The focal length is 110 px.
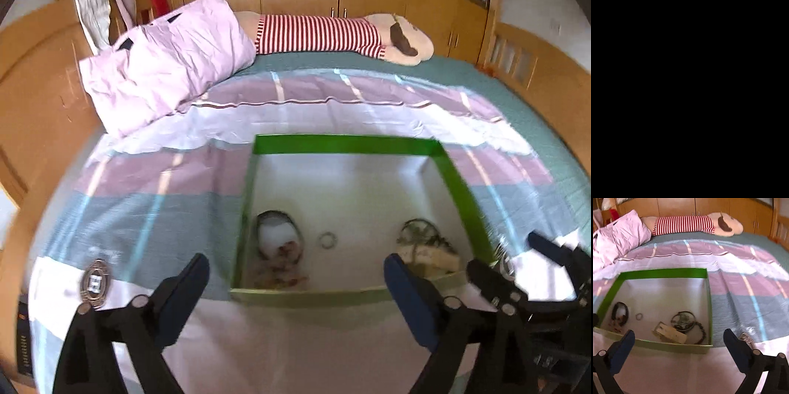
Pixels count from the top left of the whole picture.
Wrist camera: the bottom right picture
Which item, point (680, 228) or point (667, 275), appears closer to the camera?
point (667, 275)

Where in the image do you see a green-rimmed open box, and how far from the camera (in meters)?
[662,272], 0.288 meters

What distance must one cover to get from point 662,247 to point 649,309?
0.430 metres

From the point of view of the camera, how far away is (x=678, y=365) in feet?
0.596

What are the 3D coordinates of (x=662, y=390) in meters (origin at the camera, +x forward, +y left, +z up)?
(0.142, 0.051, -0.186)

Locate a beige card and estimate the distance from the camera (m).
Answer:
(672, 333), 0.175 m

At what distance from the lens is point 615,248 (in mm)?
466

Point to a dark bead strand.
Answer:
(702, 331)

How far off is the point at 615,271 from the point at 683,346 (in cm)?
49.2

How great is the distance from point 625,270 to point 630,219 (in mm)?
456

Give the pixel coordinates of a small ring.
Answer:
[639,316]

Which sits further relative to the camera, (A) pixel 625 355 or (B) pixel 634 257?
(B) pixel 634 257

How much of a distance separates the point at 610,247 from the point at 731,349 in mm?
715

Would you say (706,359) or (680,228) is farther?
(680,228)

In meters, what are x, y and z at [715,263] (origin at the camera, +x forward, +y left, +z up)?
(0.424, -0.104, 0.135)

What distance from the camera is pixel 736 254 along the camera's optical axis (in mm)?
496

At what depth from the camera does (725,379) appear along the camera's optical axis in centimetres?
15.7

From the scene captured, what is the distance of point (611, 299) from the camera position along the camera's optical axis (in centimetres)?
24.1

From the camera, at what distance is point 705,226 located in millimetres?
750

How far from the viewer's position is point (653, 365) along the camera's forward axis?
17.7 cm

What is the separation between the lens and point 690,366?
7.14 inches
